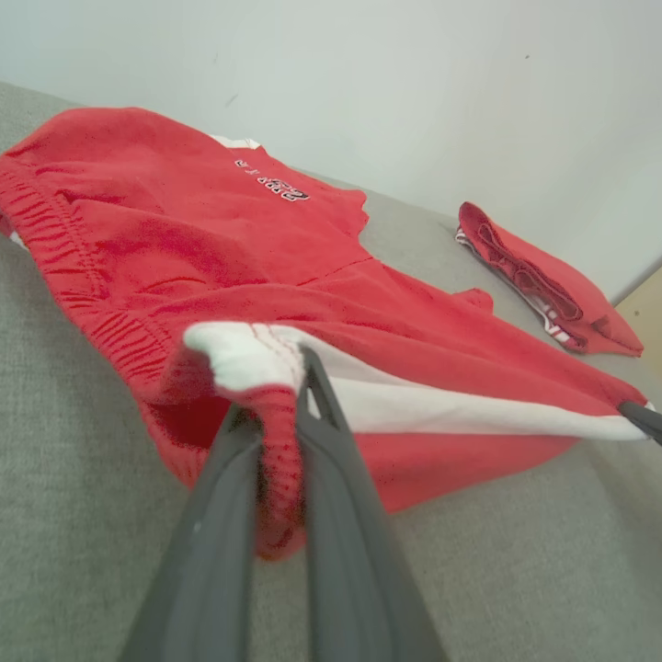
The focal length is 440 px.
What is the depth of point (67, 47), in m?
0.436
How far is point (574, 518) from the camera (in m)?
0.248
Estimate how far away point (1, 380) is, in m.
0.148
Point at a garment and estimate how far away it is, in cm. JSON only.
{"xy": [587, 325], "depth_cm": 40.2}
